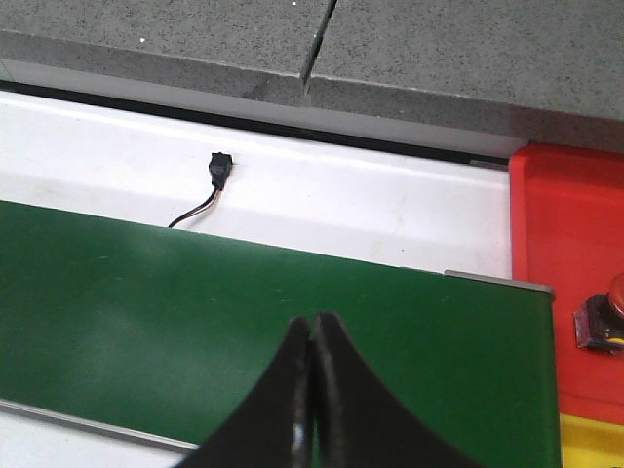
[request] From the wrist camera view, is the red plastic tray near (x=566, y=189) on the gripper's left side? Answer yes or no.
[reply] No
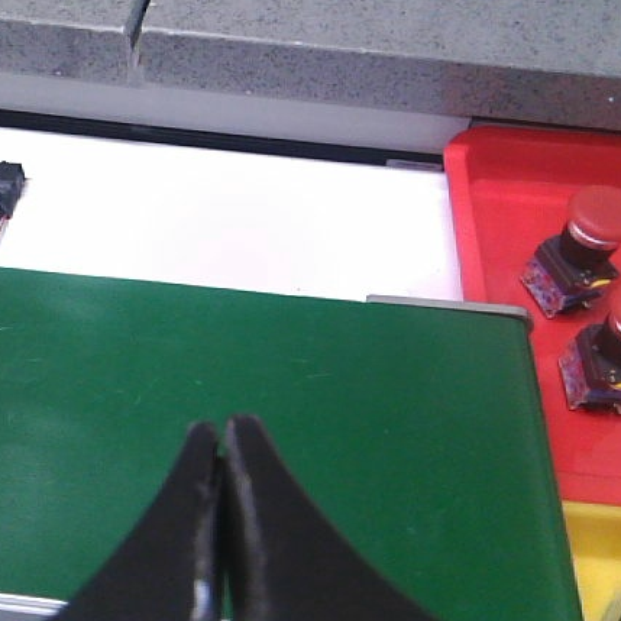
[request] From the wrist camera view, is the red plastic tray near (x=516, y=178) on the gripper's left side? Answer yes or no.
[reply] No
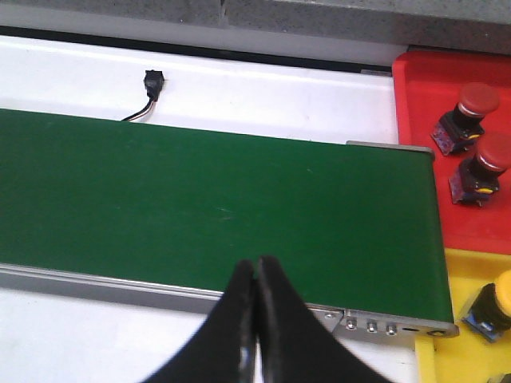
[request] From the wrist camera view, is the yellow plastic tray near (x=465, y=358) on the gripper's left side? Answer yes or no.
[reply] No
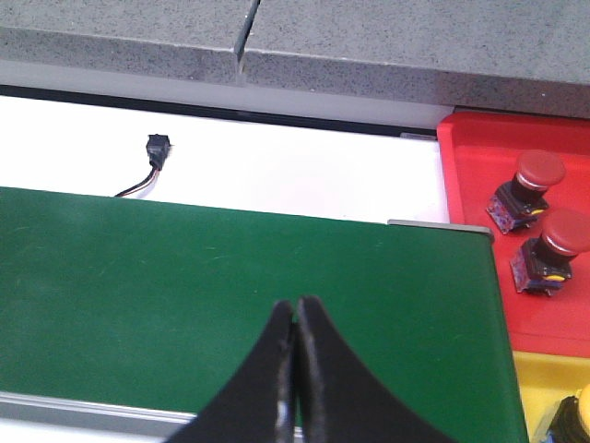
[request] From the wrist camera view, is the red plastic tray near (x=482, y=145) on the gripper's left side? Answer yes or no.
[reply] No
